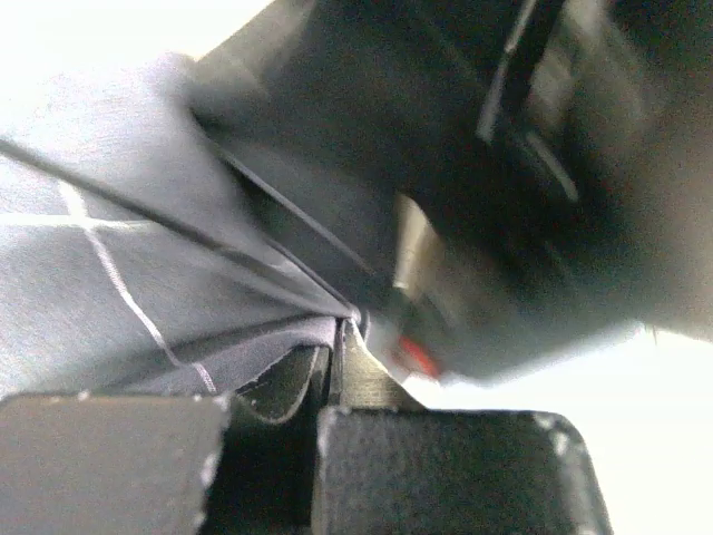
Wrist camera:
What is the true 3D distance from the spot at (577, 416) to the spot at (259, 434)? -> 63.7 cm
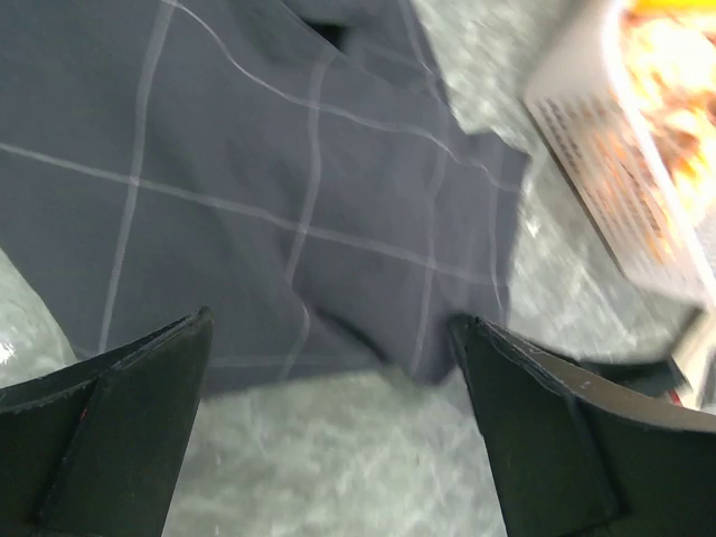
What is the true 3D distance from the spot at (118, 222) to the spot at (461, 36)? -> 30.4 cm
